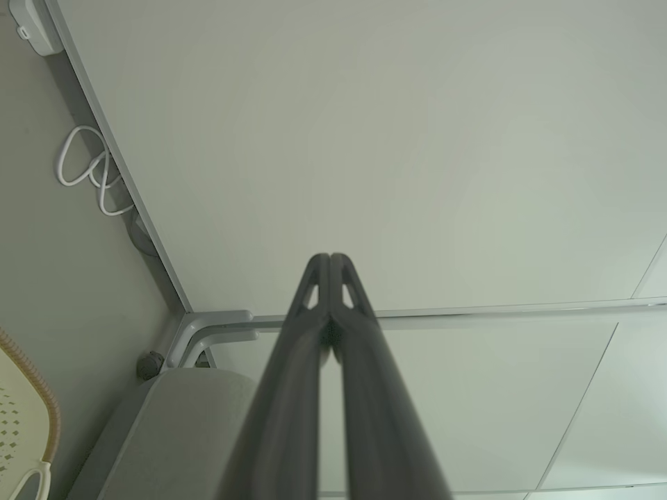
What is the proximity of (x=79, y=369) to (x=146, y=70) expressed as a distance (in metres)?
0.552

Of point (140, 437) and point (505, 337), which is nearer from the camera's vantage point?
point (140, 437)

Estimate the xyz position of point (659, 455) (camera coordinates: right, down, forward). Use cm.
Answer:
(120.8, 76.9, 118.8)

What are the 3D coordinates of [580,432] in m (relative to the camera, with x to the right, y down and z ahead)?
(0.831, 0.617, 1.111)

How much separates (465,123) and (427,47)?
148mm

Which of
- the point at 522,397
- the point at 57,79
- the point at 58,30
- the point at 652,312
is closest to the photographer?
the point at 58,30

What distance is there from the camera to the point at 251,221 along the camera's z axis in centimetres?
73.3

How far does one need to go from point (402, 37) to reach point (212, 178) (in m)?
0.432

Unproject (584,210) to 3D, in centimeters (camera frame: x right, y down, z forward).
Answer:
(52.5, -8.2, 68.6)

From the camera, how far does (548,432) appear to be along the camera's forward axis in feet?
3.643

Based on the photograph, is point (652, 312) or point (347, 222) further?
point (652, 312)

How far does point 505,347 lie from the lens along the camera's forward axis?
35.84 inches

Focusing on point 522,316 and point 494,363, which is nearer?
point 522,316

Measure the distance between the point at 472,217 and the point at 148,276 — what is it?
0.773m

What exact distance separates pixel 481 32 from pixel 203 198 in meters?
0.593

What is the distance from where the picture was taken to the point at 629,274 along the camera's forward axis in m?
0.774

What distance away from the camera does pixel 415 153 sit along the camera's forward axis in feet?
2.088

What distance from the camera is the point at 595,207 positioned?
0.682m

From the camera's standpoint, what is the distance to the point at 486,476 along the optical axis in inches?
50.45

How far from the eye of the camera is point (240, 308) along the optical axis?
0.881 m

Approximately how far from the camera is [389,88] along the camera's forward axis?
1.883 ft

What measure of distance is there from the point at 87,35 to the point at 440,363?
107.0 centimetres

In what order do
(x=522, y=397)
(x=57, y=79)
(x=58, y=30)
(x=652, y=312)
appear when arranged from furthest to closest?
(x=522, y=397) > (x=652, y=312) > (x=57, y=79) > (x=58, y=30)
